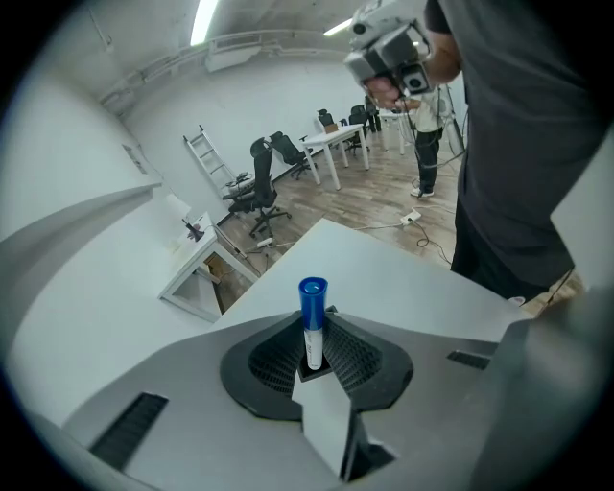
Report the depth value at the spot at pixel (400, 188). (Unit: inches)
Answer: About 59.6 in from the camera.
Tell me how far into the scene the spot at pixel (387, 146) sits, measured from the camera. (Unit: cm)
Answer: Around 246.1 cm.
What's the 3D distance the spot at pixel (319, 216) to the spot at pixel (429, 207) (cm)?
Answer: Straight line: 120.1 cm.
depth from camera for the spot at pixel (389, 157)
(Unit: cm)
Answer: Its depth is about 211.3 cm.
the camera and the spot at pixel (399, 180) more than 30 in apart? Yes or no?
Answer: Yes.
